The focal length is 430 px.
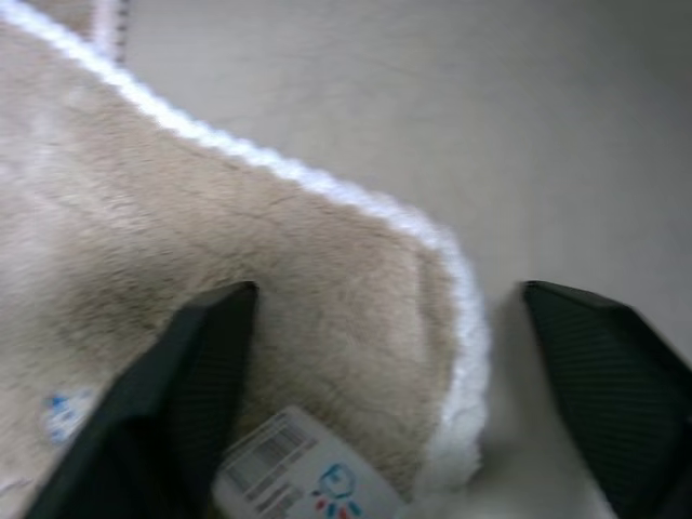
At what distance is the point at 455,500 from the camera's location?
0.085m

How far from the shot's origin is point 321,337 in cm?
9.6

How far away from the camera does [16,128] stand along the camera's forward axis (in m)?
0.116

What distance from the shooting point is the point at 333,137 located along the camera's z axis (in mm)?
114

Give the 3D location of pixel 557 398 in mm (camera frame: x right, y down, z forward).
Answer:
(40, 26, 80)

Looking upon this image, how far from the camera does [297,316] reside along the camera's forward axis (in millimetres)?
98

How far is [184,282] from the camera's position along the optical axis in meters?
0.101

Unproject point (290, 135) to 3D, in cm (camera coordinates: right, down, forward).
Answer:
(-1.5, -3.4, 11.5)

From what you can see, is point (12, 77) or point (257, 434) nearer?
point (257, 434)

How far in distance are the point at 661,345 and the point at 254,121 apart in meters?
0.105

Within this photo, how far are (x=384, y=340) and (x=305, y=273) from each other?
24 mm

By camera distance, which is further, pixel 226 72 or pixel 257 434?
pixel 226 72

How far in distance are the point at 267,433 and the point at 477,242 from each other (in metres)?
0.063

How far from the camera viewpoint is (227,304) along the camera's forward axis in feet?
0.265

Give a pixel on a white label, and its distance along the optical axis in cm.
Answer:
(298, 480), 7.6 cm

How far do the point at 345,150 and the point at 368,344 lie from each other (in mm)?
51

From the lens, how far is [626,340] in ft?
0.226
